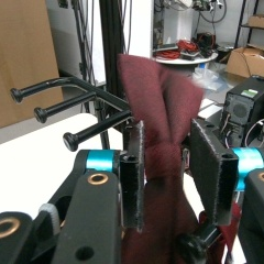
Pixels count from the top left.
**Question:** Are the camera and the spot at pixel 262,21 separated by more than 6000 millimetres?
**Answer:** No

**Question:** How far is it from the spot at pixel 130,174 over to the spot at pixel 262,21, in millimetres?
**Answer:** 2946 millimetres

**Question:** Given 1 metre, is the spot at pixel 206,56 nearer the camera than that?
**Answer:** No

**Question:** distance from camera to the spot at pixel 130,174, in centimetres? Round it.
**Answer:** 8 centimetres

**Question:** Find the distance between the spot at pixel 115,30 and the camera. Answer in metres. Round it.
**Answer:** 1.09 metres

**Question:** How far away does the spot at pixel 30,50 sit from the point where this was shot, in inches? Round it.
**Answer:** 66 inches

